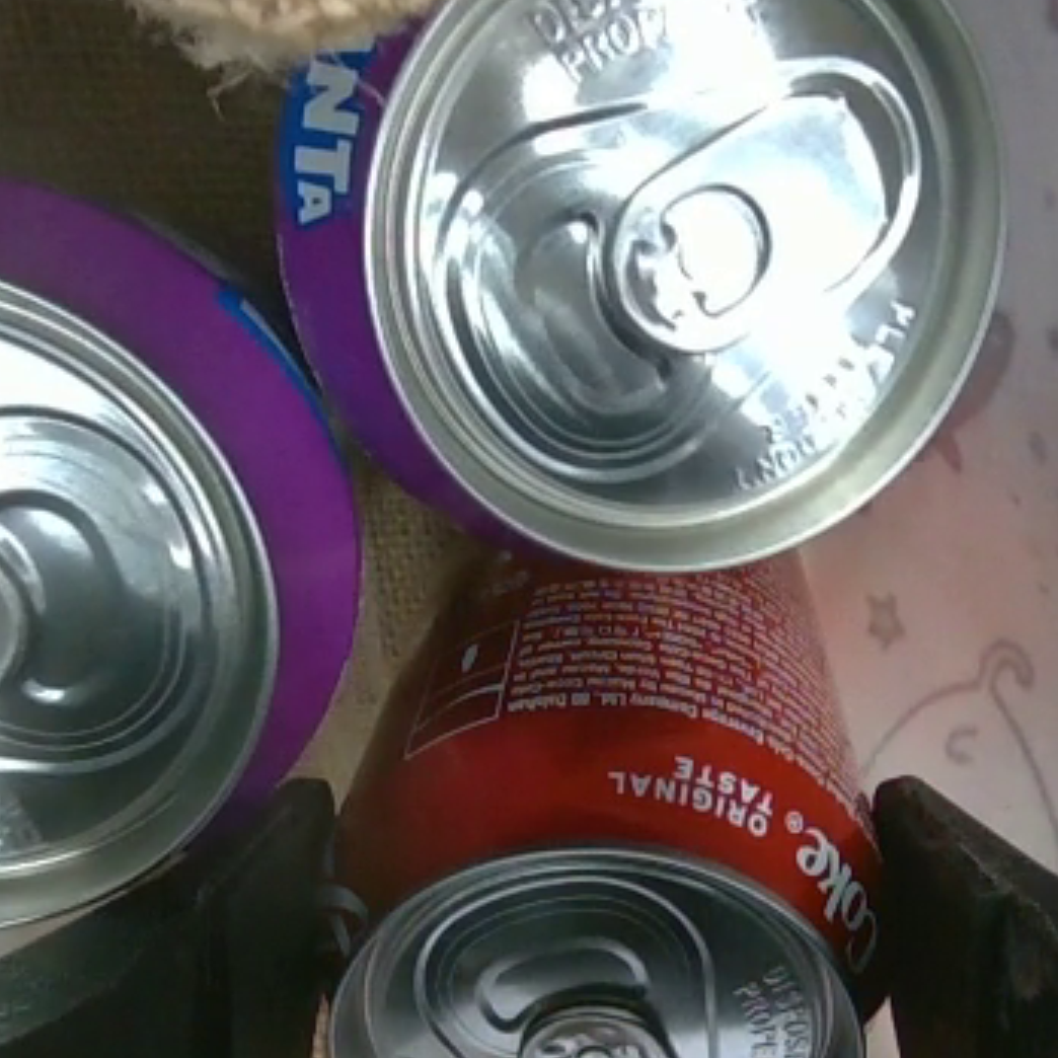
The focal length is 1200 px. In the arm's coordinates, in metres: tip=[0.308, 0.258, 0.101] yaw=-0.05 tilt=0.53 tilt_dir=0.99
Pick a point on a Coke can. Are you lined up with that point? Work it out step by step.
Coke can: at (606, 852)
Going straight down, the gripper lands at: (606, 799)
Error right in the picture ~ -0.009 m
Error up in the picture ~ 0.015 m (measured in the arm's xy plane; from this camera angle, the point appears below the landing spot)
Picture right, in the arm's axes = (cos(yaw), sin(yaw)) = (cos(-0.05), sin(-0.05)) = (0.999, -0.050)
Picture up, in the arm's axes = (-sin(yaw), cos(yaw)) = (0.050, 0.999)
Move = error right * picture right + error up * picture up = -0.009 * (0.999, -0.050) + 0.015 * (0.050, 0.999) = (-0.008, 0.015) m
Goal = tip + move = (0.308, 0.258) + (-0.008, 0.015) = (0.300, 0.273) m
Length of the move = sqrt((-0.008)**2 + 0.015**2) = 0.017 m
Lined up (within 0.02 m)? 0.017 < 0.02, so yes
